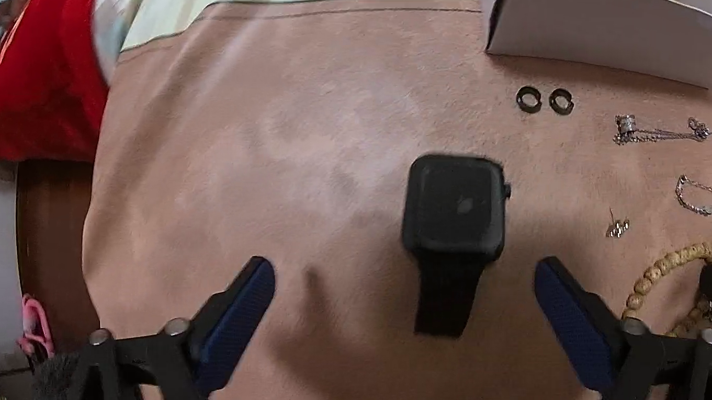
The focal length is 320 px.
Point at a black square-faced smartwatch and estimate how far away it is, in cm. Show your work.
Pixel: (453, 211)
Edges: (401, 240), (502, 251)
Span in pixels = √((502 − 401)² + (251 − 240)²) = 102 px
Actual span ≈ 3.2 cm
Depth = focal length × actual span ÷ span in pixels = 320 × 3.2 ÷ 102 = 10.0 cm
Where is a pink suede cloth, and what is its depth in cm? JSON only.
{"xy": [274, 145], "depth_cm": 15.5}
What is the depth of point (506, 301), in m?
0.136
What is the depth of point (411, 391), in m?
0.130
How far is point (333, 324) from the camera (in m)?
0.139
